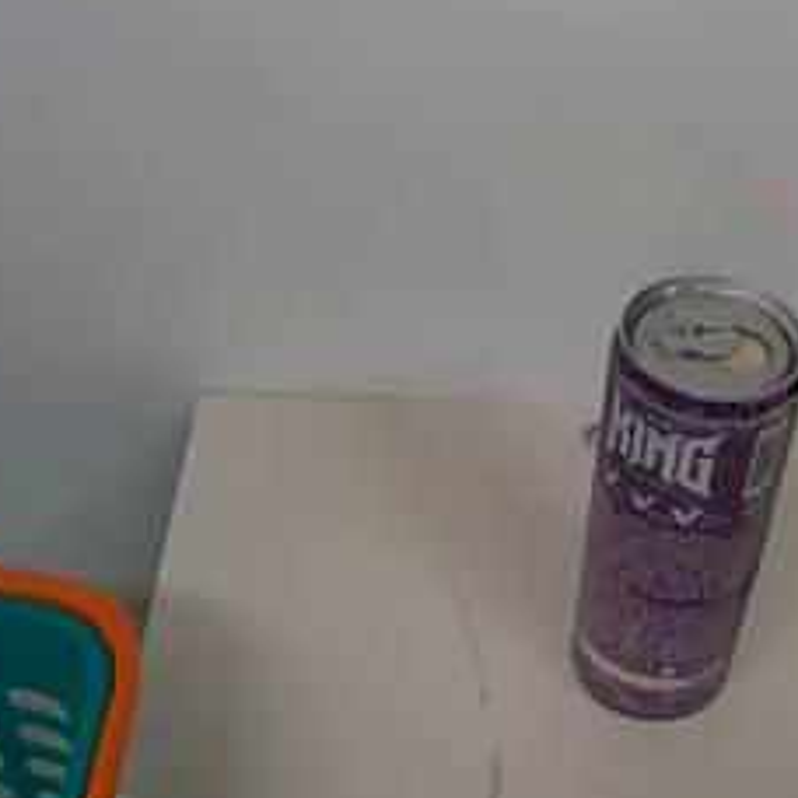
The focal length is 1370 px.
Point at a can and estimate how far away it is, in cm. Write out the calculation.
Position in the image: (708, 355)
Endpoints: (596, 476), (773, 520)
Span in pixels = √((773 - 596)² + (520 - 476)²) = 182 px
Actual span ≈ 5.5 cm
Depth = focal length · actual span / span in pixels = 1370 · 5.5 / 182 = 41.4 cm
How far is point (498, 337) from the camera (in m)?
0.56
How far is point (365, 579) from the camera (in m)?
0.51
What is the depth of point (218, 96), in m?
0.48
